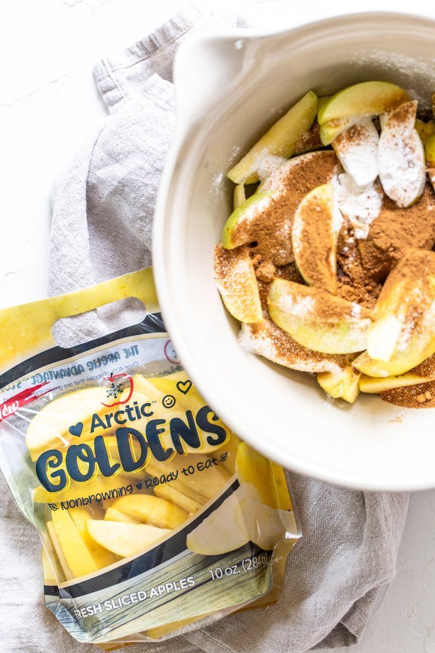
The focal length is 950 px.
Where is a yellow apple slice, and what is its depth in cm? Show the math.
Position in the image: (286, 348)
Edges: (240, 331), (339, 369)
Apparent size = sqrt((339 - 240)^2 + (369 - 331)^2) = 106 px
Real size ≈ 7.0 cm
Depth = focal length * real size / apparent size = 950 * 7.0 / 106 = 62.7 cm
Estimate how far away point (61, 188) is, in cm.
74.5
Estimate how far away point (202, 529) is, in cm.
73.3
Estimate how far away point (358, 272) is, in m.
0.614
